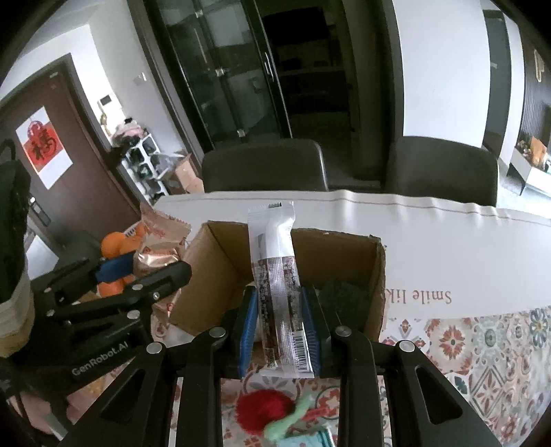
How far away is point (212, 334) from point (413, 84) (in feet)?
4.270

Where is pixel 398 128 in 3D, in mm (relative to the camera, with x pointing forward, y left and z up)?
(967, -695, 628)

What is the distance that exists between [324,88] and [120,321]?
2989 millimetres

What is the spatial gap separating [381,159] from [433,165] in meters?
1.126

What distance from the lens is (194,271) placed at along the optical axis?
27.0 centimetres

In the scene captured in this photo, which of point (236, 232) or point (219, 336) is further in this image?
point (236, 232)

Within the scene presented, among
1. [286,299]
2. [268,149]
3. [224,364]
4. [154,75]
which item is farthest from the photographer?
[154,75]

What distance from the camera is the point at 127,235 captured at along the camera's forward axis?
18.53 inches

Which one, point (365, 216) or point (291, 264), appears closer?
point (291, 264)

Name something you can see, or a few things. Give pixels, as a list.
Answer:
- long white-and-clear snack bar packet (277,275)
- patterned tablecloth (482,344)

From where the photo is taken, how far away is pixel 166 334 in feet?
1.132

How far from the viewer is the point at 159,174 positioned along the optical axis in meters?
1.523

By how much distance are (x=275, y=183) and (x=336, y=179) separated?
1.240 m

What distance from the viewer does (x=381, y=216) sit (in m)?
0.416

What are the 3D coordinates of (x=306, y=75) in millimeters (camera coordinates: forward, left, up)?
(2142, -361, 2094)

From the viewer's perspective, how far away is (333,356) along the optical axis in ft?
0.225

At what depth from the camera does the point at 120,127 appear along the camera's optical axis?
127.9 centimetres

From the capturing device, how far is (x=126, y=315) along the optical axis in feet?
0.252
